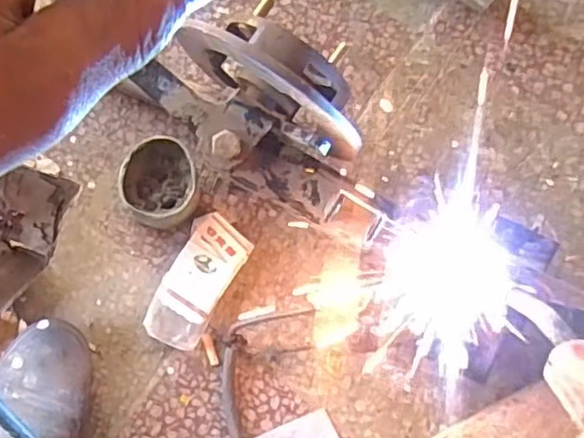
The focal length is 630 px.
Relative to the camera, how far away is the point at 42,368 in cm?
59.0

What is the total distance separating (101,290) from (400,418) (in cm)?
32.8

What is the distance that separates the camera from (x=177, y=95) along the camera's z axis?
548mm

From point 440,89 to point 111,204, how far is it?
39.0 centimetres

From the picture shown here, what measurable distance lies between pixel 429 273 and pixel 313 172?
131mm

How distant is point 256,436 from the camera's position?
646 millimetres

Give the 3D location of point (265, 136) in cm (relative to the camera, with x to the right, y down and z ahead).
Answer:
(-2.7, -7.5, 57.8)

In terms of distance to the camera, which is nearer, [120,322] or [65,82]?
[65,82]

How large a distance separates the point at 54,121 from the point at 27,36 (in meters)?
0.02

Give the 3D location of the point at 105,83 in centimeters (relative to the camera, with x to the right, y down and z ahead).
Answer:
(-4.7, -3.4, 15.1)

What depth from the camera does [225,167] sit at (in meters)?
0.56

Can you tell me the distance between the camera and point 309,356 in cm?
66.9

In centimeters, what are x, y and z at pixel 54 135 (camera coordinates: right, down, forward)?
(-5.7, -2.0, 14.2)

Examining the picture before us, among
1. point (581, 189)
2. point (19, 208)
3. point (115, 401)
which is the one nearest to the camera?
point (19, 208)

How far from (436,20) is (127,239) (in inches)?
17.28

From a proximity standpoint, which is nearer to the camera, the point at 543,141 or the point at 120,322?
the point at 120,322

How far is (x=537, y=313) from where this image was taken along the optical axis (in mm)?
505

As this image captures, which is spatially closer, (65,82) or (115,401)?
(65,82)

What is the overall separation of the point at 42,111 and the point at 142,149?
0.52 m

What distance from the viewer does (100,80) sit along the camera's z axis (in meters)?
0.15

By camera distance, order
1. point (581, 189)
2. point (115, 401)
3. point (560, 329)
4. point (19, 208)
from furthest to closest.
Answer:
point (581, 189) > point (115, 401) > point (19, 208) > point (560, 329)

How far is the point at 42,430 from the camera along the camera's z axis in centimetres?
57.0

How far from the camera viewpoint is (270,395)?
658mm
